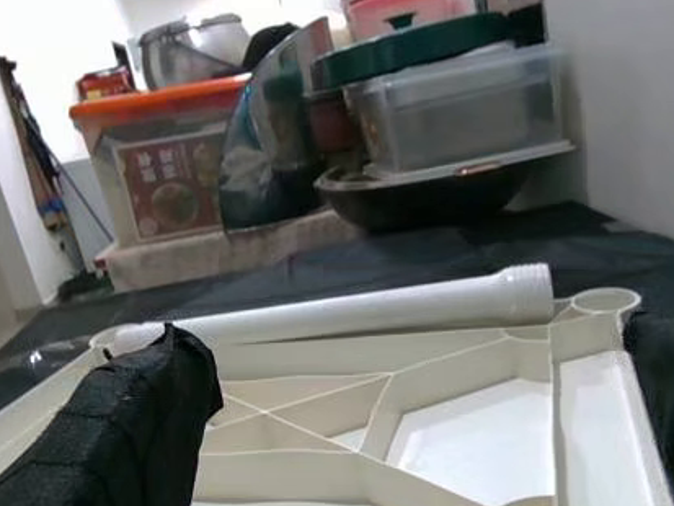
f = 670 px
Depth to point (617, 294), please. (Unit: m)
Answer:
0.510 metres
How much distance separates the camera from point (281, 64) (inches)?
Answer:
47.6 inches
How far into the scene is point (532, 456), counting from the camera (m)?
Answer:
0.374 metres
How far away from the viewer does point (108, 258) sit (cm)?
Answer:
121.5 centimetres
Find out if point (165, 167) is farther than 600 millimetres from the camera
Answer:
yes
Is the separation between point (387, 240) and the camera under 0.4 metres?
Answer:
no
